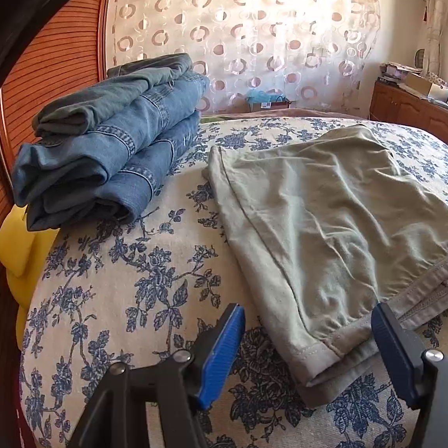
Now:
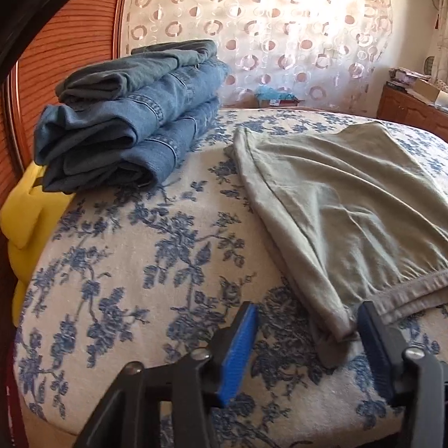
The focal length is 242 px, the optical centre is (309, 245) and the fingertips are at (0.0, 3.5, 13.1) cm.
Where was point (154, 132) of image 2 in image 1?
[128, 163]
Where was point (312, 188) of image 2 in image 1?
[289, 209]
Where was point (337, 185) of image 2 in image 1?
[317, 207]
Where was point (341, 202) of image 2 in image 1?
[319, 224]
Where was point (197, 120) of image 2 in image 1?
[174, 142]
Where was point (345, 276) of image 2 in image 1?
[321, 308]
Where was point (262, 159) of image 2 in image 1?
[239, 180]
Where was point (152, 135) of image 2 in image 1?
[126, 165]
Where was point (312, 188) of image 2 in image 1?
[289, 210]
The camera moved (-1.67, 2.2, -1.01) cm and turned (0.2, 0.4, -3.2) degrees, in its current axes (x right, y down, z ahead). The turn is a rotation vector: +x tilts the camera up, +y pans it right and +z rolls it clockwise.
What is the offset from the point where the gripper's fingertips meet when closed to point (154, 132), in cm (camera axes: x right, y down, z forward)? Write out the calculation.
Same point in image 1: (128, 163)
Lens distortion: too large to triangulate
Estimated depth: about 17.7 cm
Right of the camera: about -14.8 cm
Down from the camera: about -10.7 cm
Offset = (right, down, depth) - fingertips = (-14.8, -10.7, 17.7) - (0.0, 3.5, 13.1) = (-14.8, -14.2, 4.6) cm
Would closing now pinch that exact spot? no
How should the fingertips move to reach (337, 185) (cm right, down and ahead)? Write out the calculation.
Same point in image 1: (317, 207)
Lens distortion: small
Without the rotation = (317, 207) rotated by (-0.2, -0.4, 3.2) degrees = (317, 208)
Parallax in y = 208 - 185 = 23 px
Pixels from centre = 208 - 245 = -37 px
Depth = (focal length * move down - pixels from centre * move ahead) / parallax = (242 * 2.2 - (-37) * (-1.01)) / 23 = (532.4 - 37.37) / 23 = 495.03 / 23 = 21.5 cm
Right of the camera = (x - centre x) * depth / focal length = (337 - 309) * 21.5 / 242 = 2.5 cm
Down from the camera = (y - centre y) * depth / focal length = (185 - 245) * 21.5 / 242 = -5.3 cm
Offset = (right, down, depth) - fingertips = (2.5, -5.3, 21.5) - (0.0, 3.5, 13.1) = (2.5, -8.8, 8.4) cm
Would closing now pinch that exact spot? no
